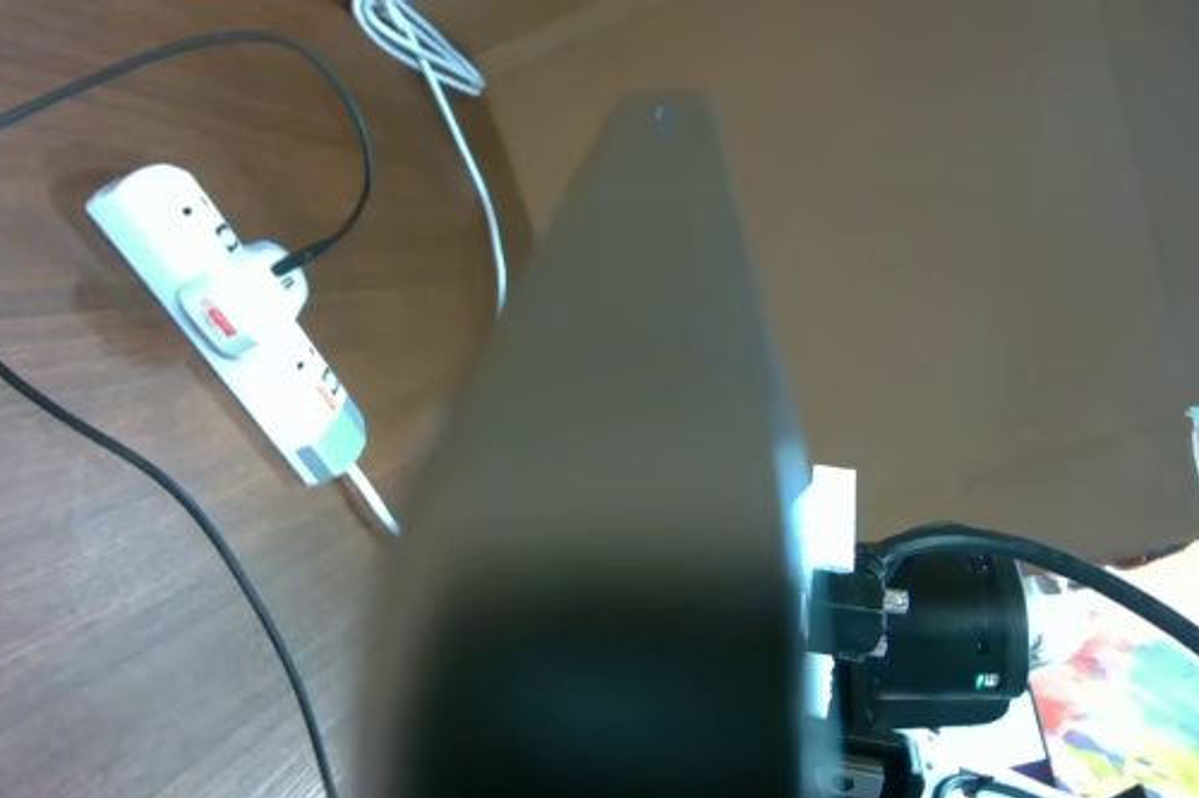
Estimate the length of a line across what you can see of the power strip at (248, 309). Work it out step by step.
Physical size ≈ 20.1 cm
Edge pixels: (138, 171), (361, 450)
Apparent size = √((361 - 138)² + (450 - 171)²) = 357 px
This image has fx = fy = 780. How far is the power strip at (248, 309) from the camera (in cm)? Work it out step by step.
Distance from the camera = focal length · physical size / apparent size = 780 · 20.1 / 357 = 43.9 cm
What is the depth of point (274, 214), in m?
0.534
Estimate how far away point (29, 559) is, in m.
0.341
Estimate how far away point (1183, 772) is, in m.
2.245
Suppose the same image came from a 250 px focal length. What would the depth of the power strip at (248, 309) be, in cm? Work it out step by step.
Distance from the camera = focal length · physical size / apparent size = 250 · 20.1 / 357 = 14.1 cm
